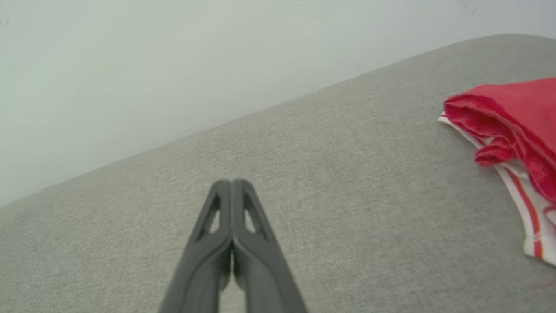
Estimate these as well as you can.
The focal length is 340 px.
Looking through the camera, the surface at (x=379, y=163) is about 288 millimeters away.
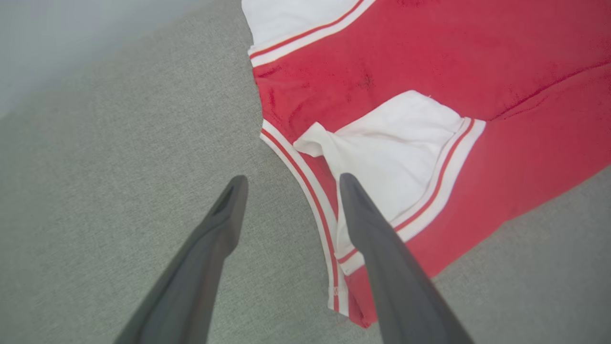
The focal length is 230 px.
Looking through the camera, the surface at (x=115, y=265) is about 189 millimeters away.
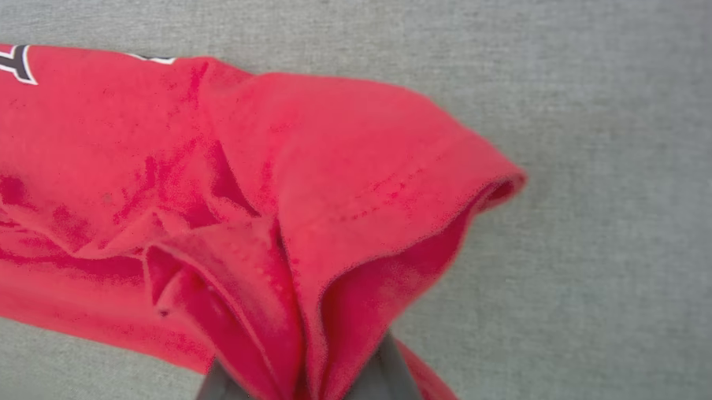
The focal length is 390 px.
Looking through the camera, the surface at (x=631, y=90) is about 141 millimeters away.
